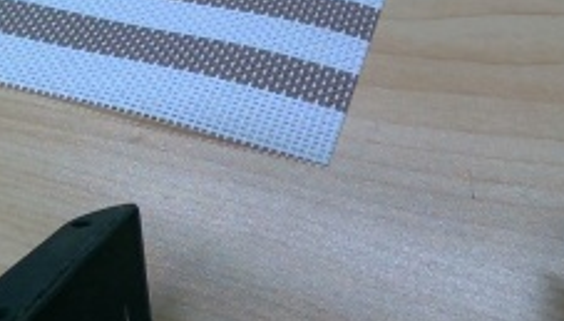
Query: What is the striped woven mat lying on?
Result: A light wooden surface.
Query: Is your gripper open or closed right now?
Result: It looks open, with a wide gap beside the black finger on the left.
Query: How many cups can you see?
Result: None.
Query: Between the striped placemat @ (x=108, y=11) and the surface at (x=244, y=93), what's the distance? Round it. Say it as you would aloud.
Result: Five centimetres.
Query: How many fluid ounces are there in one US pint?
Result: 16 fluid ounces.
